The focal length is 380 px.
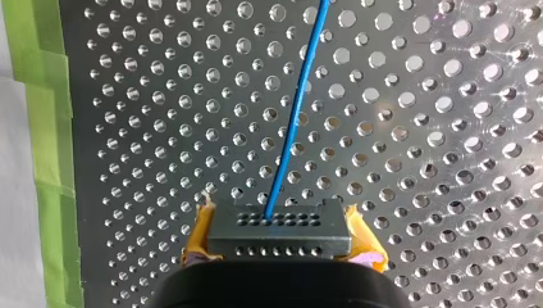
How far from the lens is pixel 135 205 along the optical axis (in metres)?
0.304

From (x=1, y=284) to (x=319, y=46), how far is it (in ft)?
1.311

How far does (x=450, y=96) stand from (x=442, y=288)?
0.126m

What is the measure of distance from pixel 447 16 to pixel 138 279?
0.298 meters

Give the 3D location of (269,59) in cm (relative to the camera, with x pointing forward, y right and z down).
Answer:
(23.5, -0.2, -6.4)

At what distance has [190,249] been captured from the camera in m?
0.121

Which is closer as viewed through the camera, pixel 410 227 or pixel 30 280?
pixel 410 227

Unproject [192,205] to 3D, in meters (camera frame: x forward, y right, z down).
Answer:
(0.288, -0.060, 0.031)

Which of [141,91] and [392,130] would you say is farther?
[141,91]

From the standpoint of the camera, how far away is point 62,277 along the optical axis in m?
0.357

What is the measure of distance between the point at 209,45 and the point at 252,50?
0.029m

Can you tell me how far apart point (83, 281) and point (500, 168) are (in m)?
0.343

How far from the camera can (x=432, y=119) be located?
0.727 ft

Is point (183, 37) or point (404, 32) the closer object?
point (404, 32)

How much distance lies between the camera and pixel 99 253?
332 mm

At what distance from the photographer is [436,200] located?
0.237m

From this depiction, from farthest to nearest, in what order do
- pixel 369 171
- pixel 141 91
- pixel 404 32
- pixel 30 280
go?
1. pixel 30 280
2. pixel 141 91
3. pixel 369 171
4. pixel 404 32

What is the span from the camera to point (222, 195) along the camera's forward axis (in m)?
0.278

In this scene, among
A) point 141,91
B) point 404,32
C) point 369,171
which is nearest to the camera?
point 404,32

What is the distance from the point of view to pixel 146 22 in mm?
249

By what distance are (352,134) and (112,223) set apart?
21.1 cm

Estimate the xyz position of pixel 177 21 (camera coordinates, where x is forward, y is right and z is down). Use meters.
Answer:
(0.243, -0.060, -0.090)

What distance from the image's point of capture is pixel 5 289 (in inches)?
15.61
